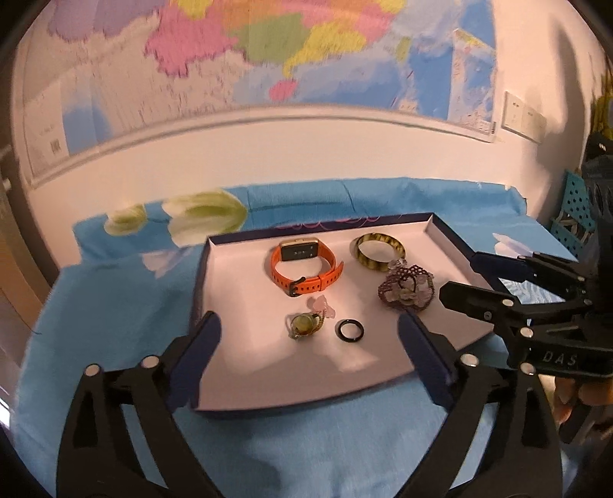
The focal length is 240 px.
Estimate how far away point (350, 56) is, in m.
0.233
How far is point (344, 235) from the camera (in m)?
0.280
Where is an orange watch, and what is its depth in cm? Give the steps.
Location: (301, 248)
Opposite edges: (279, 243), (325, 288)
Size in the image = √((325 − 279)² + (288 − 243)²) = 64 px
Real size ≈ 6.7 cm
Depth = focal length × real size ÷ size in the image = 240 × 6.7 ÷ 64 = 25.1 cm
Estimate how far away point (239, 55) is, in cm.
20.9
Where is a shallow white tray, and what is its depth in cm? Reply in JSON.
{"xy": [258, 367], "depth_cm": 16.1}
